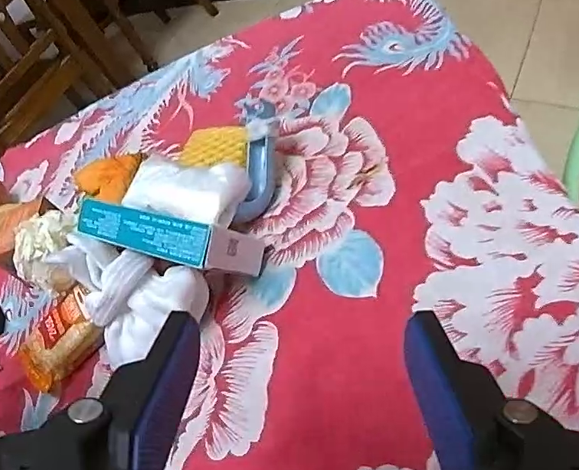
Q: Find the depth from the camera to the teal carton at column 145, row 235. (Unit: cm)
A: approx. 21.4 centimetres
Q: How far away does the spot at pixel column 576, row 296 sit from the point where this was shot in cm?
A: approx. 17.0 centimetres
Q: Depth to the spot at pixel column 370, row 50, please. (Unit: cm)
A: approx. 32.1 centimetres
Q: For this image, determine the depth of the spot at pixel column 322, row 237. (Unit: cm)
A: approx. 24.3 centimetres
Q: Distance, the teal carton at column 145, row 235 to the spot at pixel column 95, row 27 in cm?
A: approx. 139.8 centimetres
